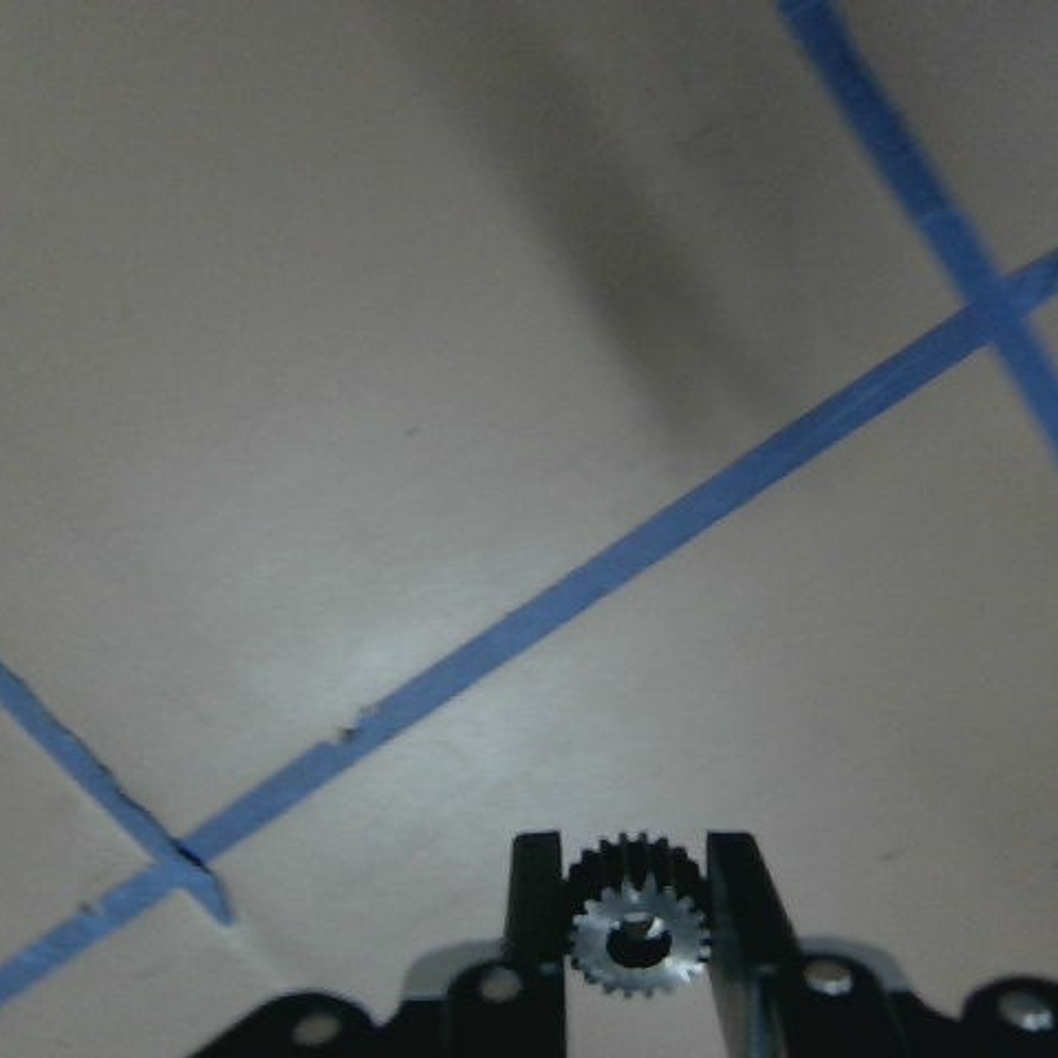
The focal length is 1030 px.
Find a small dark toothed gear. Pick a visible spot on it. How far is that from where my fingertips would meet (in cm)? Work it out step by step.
Where the fingertips would meet: at (633, 898), depth ≈ 16.0 cm
Small dark toothed gear: at (638, 942), depth ≈ 14.0 cm
Forward = object depth - fingertip depth = 14.0 - 16.0 = -2.0 cm
Right of the fingertips ≈ -0.1 cm
Down from the fingertips ≈ -0.1 cm
Total distance = √(forward² + right² + down²) = √((-2.0)² + (-0.1)² + (-0.1)²) = 2.0 cm
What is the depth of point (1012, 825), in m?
0.23
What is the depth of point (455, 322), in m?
0.20
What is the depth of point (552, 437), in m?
0.21
